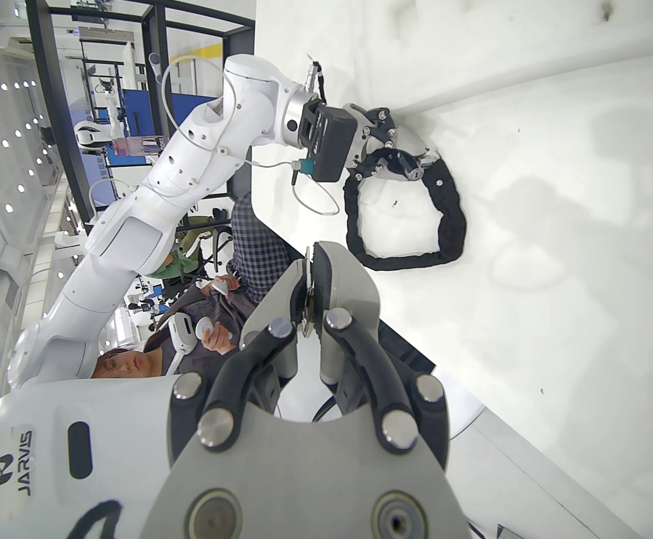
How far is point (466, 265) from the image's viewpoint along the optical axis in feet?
1.049

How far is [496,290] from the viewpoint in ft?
0.976

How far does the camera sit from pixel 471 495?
1.098m

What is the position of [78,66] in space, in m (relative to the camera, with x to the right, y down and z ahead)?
(-3.418, -2.787, 3.081)

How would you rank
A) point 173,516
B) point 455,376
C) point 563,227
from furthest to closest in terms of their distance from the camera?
point 455,376, point 563,227, point 173,516

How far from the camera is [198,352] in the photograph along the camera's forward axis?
88.3 cm

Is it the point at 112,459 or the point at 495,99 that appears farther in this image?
the point at 112,459

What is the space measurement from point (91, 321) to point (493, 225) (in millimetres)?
623

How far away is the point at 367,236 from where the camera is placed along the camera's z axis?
1.436 feet

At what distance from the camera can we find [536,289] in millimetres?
264

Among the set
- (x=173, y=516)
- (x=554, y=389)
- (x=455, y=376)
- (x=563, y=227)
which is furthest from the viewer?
(x=455, y=376)

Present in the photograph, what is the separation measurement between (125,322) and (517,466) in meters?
5.742

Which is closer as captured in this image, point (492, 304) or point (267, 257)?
point (492, 304)

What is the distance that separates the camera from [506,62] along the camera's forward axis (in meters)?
0.207

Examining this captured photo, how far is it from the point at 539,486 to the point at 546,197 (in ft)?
4.205

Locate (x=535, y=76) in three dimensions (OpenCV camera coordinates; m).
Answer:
(0.207, -0.177, 0.209)

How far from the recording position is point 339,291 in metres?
0.099

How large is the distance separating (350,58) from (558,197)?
0.349 meters

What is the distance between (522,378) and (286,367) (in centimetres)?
35.8

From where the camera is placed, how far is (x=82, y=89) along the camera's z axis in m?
3.111

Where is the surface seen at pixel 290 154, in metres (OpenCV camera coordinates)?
(-0.066, -0.242, 0.548)

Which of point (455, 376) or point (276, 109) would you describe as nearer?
point (276, 109)

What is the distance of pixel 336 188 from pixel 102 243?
39.2cm
